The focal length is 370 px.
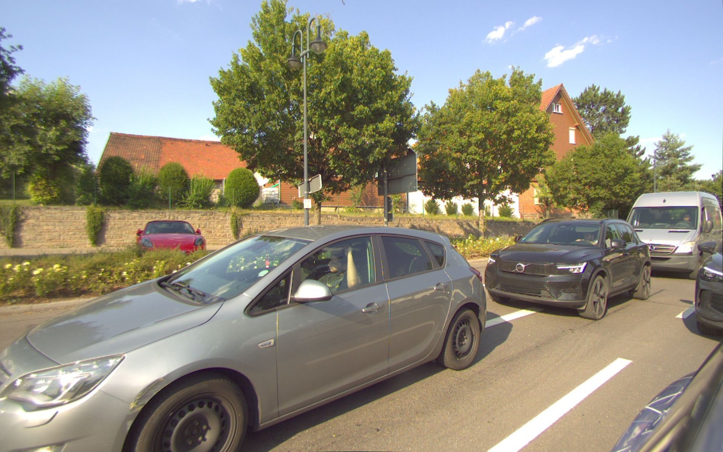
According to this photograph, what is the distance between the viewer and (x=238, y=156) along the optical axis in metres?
13.7

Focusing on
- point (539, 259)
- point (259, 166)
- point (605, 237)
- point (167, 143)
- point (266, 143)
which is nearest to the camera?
point (539, 259)

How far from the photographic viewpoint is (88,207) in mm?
18374

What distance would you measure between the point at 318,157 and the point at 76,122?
1551 cm

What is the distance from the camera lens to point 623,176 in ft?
76.1

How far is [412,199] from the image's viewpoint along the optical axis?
1189 inches

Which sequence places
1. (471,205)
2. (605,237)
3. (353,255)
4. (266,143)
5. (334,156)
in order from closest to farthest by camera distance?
(353,255)
(605,237)
(266,143)
(334,156)
(471,205)

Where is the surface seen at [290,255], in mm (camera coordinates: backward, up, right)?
(-2847, -244, -505)

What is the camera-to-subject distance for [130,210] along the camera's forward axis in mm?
19222

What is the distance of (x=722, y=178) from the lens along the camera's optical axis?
123 ft

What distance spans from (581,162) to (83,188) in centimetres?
2863

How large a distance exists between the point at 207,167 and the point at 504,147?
3038 centimetres

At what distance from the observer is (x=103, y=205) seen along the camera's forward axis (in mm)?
20081

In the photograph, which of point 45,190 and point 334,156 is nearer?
point 334,156

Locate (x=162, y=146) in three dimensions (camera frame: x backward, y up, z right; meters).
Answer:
(-39.59, 7.64, -20.62)

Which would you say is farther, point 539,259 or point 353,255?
point 539,259

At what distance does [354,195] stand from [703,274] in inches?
901

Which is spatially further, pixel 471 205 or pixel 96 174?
pixel 471 205

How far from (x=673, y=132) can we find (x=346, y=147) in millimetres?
47638

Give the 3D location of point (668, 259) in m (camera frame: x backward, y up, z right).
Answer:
(-10.48, -1.02, 8.74)

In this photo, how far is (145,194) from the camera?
2069cm

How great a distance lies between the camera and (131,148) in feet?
124

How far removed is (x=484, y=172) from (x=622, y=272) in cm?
1195
